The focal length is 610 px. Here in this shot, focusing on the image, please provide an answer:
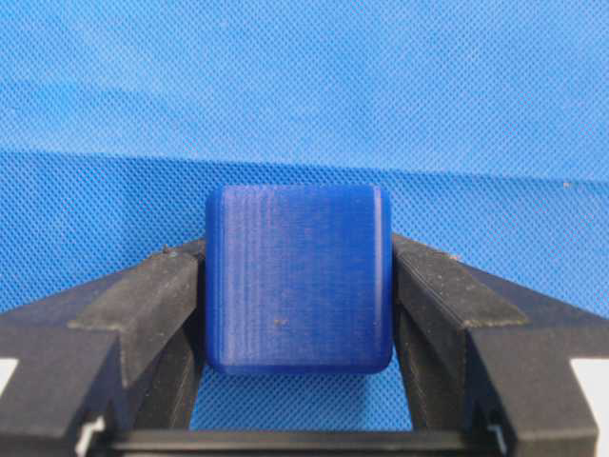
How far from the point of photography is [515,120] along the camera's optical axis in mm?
175

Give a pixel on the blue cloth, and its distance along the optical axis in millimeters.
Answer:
[305,86], 174 millimeters

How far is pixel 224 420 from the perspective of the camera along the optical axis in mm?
170

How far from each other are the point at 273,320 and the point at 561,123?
10.6 cm

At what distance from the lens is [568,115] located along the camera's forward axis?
17.5cm

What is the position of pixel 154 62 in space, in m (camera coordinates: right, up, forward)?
(-0.040, 0.047, 0.174)

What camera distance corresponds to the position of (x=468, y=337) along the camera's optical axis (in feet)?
0.32

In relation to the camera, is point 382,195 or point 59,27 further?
point 59,27

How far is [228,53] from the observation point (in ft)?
0.57

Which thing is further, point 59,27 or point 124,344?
point 59,27

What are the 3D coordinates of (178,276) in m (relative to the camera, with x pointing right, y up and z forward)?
(-0.024, -0.011, 0.124)

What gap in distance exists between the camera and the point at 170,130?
174 millimetres

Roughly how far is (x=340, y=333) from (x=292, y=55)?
0.278 feet

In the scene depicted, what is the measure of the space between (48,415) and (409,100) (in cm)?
13.2

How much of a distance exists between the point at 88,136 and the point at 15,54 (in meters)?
0.03

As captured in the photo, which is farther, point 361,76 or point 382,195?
point 361,76

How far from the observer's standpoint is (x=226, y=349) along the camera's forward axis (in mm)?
130

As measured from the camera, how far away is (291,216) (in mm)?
135
